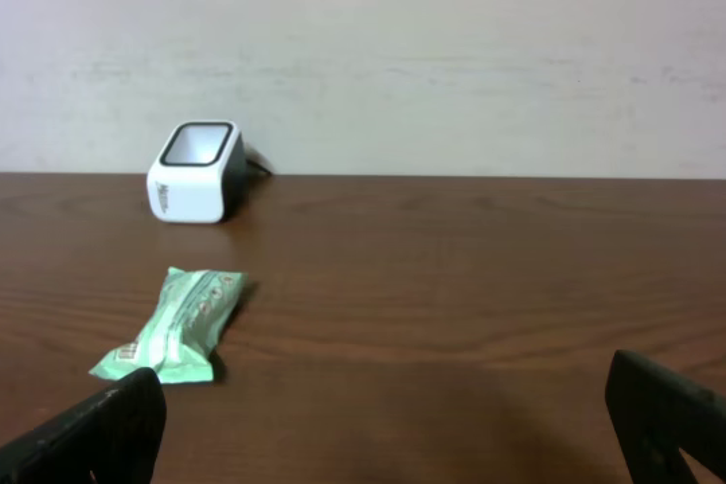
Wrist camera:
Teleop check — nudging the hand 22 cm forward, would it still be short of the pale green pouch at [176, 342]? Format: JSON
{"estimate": false}
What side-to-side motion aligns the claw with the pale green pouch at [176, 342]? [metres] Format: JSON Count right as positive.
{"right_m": -0.130}
